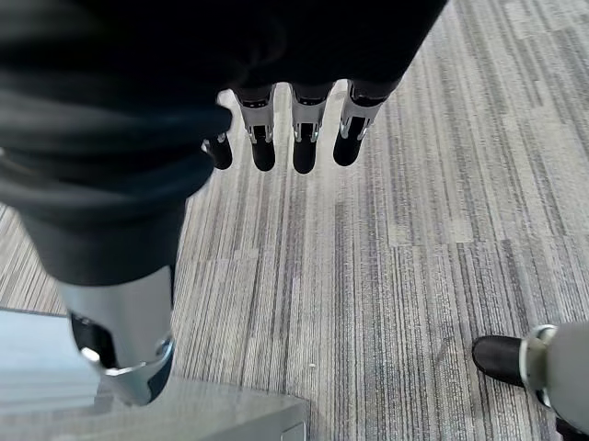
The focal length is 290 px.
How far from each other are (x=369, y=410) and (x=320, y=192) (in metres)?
0.450

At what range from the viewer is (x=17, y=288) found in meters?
1.014

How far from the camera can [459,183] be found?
58.3cm

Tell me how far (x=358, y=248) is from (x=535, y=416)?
1.220 ft

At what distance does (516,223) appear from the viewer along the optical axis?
523mm

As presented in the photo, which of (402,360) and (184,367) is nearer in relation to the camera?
(402,360)

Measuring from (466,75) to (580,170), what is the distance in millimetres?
310

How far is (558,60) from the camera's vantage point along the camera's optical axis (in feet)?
1.949

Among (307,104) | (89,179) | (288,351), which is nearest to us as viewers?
(89,179)

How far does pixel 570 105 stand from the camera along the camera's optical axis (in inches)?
22.00

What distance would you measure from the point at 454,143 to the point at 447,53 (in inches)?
10.24

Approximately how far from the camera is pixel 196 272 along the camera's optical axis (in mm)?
751

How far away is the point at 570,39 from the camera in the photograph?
598 mm

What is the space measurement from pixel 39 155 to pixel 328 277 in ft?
1.938

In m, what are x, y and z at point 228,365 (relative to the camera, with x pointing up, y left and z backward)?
(-0.281, 0.111, -0.623)

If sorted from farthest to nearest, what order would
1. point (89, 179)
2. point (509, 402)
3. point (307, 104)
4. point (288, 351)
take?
point (288, 351) > point (509, 402) > point (307, 104) > point (89, 179)

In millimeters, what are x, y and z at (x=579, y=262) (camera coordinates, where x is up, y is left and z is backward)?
(-46, -489, -470)

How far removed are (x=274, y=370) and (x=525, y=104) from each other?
0.745 meters

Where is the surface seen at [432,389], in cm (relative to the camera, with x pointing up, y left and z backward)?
(-25.8, -25.2, -48.4)

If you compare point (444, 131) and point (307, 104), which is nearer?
point (307, 104)

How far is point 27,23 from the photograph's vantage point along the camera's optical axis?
0.131 ft

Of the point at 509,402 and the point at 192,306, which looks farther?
the point at 192,306

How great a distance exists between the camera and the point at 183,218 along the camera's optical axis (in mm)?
69
